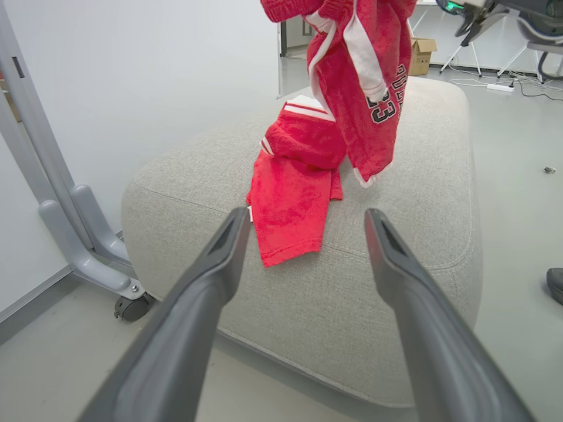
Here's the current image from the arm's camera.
The grey seat at (404, 194) lies at roughly 36.3 cm from the camera.
The caster at (128, 304) lies at roughly 60.7 cm from the camera.
Pixel (548, 183) lies at roughly 111.0 cm from the camera.
Pixel (293, 231) lies at roughly 33.5 cm from the camera.
Pixel (343, 64) lies at roughly 27.5 cm from the camera.
Pixel (92, 344) lies at roughly 58.4 cm from the camera.
